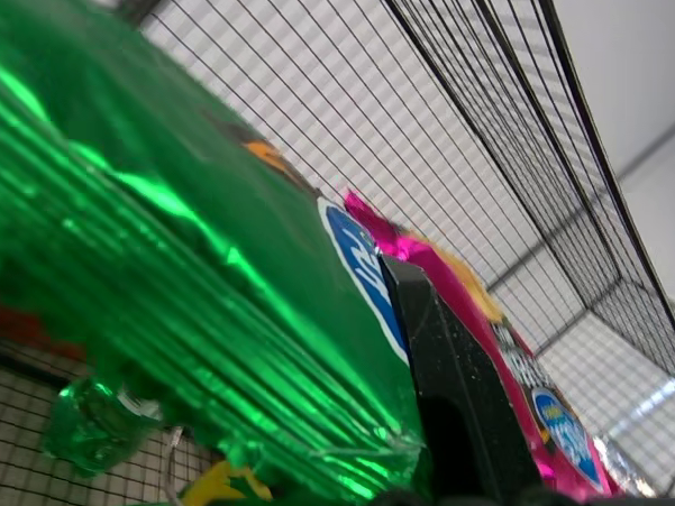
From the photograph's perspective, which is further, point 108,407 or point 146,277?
point 108,407

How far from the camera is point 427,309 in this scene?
79mm

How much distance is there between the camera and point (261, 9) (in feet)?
1.917

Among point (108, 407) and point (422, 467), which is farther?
point (108, 407)

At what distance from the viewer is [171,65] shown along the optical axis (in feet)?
0.302

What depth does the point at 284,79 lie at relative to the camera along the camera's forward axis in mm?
646

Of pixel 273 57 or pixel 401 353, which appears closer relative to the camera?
pixel 401 353

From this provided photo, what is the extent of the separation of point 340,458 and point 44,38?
7.5 cm

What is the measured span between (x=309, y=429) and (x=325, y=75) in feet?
2.171

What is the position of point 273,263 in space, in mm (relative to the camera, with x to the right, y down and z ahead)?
(-10, 2, 68)

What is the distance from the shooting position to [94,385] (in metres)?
0.288

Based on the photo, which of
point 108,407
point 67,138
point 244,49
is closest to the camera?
point 67,138

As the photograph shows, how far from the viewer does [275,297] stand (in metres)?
0.065

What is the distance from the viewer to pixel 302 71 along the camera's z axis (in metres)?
0.645

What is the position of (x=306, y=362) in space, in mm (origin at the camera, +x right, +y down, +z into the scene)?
(-5, 17, 67)

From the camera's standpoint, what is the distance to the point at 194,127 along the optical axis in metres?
0.077

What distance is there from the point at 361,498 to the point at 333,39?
663 millimetres

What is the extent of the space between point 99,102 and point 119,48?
2.0cm

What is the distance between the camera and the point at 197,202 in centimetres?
6.3

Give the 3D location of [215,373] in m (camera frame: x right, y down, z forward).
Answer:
(-0.017, 0.017, 0.063)

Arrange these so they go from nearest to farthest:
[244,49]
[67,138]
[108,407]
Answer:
[67,138] → [108,407] → [244,49]

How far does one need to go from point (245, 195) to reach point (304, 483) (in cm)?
4.6

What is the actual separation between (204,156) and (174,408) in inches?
1.52
